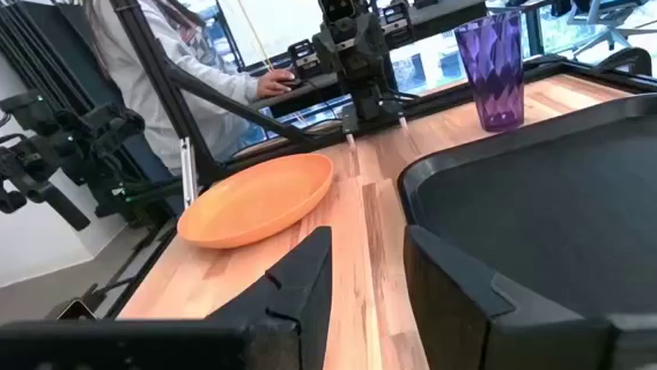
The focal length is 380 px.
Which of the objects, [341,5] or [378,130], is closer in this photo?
[341,5]

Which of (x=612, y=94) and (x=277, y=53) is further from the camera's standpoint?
(x=277, y=53)

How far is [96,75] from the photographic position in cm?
266.4

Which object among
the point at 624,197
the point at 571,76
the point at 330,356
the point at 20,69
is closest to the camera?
the point at 330,356

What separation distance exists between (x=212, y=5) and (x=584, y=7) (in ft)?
10.556

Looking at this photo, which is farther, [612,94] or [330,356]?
[612,94]

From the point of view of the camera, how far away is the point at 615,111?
1.529 feet

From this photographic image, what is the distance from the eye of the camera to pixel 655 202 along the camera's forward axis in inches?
12.81

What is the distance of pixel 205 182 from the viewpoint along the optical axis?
2.650 feet

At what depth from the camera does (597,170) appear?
1.288 ft

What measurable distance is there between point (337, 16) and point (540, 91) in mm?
386

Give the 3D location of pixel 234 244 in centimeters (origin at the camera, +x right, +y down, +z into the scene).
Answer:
(-12.1, 7.7, 48.9)

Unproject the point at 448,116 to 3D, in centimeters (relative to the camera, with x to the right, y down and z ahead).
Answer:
(22.6, -13.0, 69.9)

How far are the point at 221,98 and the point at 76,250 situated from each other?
99.34 inches

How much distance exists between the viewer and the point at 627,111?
0.461 m

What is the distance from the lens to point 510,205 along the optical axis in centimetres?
39.2

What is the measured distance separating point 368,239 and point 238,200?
0.314 m

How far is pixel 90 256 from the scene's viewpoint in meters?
2.655

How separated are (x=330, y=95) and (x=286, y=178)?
0.503m

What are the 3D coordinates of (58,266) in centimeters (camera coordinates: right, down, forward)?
(-190.6, 57.5, 267.7)

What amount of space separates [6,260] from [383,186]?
3224mm

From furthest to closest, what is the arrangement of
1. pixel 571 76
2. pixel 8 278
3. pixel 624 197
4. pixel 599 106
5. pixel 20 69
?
pixel 8 278 → pixel 20 69 → pixel 571 76 → pixel 599 106 → pixel 624 197

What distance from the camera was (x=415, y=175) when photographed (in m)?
0.501
